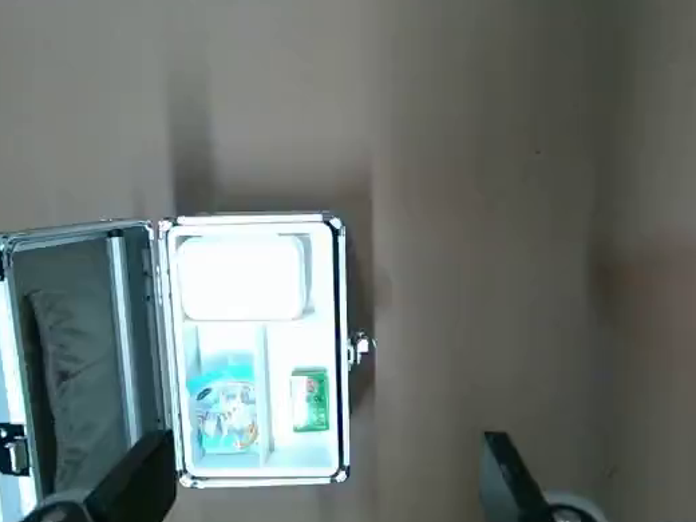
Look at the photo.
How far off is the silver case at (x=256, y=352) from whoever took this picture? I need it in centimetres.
49.6 cm.
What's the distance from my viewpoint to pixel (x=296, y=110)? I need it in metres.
0.554 m.
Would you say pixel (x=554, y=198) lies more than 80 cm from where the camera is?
No.
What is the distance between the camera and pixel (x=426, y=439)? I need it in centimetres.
60.7 cm.
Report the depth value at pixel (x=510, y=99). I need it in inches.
21.9 in.
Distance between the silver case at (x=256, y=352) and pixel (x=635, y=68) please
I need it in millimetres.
497 mm.
